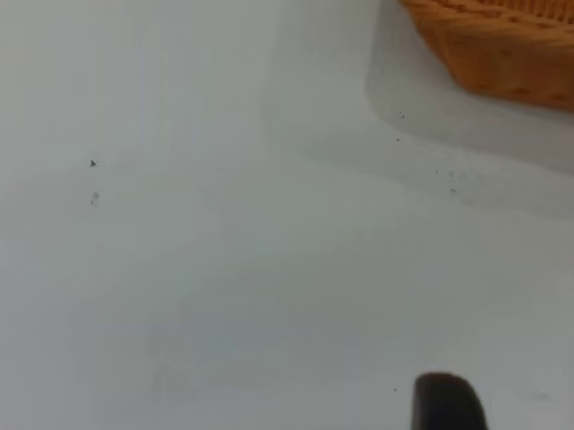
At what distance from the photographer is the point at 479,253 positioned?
458 millimetres

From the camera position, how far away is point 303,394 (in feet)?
1.42

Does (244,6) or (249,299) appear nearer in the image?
(249,299)

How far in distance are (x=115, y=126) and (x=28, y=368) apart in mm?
139

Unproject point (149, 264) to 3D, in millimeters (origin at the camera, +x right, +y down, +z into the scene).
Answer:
(-70, 25, 468)

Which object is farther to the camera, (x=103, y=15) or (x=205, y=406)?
(x=103, y=15)

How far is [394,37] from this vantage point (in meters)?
0.52

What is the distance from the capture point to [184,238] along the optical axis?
47.3 centimetres

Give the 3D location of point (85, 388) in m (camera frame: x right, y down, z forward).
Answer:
(-0.096, 0.083, 0.443)

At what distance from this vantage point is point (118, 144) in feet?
1.64

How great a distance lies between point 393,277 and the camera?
45.5 cm

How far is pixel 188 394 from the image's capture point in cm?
43.7

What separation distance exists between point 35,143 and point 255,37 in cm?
13.5

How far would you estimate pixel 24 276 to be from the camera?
471 mm

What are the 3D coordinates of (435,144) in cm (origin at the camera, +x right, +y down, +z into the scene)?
(7.8, -3.7, 48.8)

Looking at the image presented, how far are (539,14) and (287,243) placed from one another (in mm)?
187

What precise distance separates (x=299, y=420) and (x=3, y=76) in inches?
10.17

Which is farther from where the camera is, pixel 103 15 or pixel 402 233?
pixel 103 15

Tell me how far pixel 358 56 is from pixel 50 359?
23.0cm

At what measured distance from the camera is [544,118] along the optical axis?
0.49 m

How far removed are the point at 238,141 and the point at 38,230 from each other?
0.11 meters
